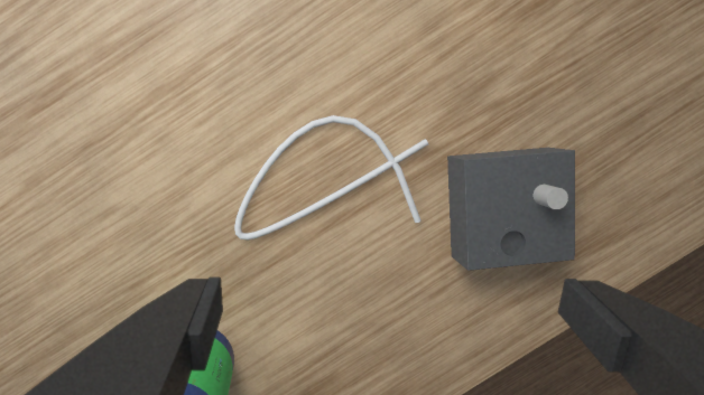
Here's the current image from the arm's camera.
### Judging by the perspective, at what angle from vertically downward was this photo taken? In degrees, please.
About 13°.

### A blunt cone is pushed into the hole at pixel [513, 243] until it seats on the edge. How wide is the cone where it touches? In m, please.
About 0.020 meters.

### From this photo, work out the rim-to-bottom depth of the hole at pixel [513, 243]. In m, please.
About 0.006 meters.

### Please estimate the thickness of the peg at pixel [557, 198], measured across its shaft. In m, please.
About 0.016 meters.

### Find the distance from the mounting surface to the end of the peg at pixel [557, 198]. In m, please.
About 0.019 meters.

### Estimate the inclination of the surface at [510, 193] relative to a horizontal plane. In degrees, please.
About 0°.

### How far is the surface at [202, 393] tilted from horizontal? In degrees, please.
About 90°.

